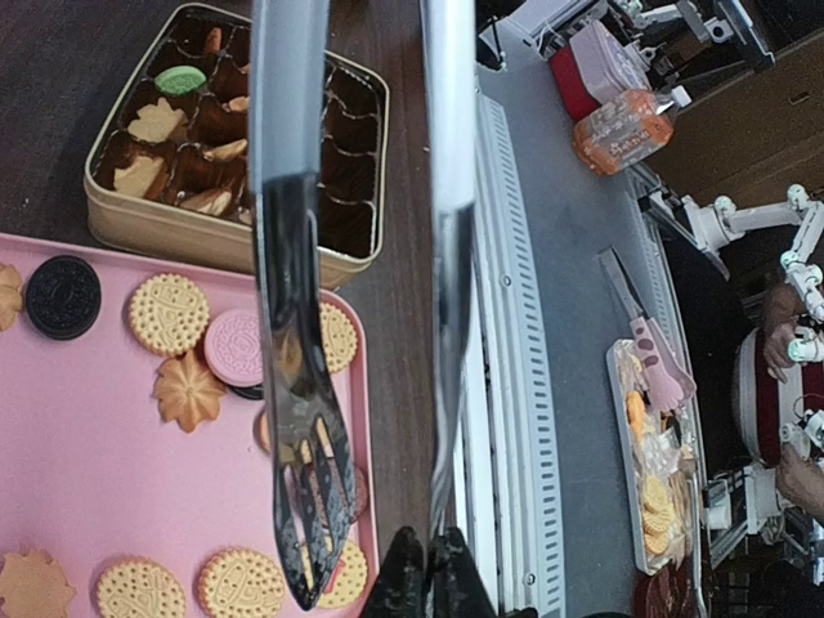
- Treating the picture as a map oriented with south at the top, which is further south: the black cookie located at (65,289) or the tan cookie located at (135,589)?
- the black cookie
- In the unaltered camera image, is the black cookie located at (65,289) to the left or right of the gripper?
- left
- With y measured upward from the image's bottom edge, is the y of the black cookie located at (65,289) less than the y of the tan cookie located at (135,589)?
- no
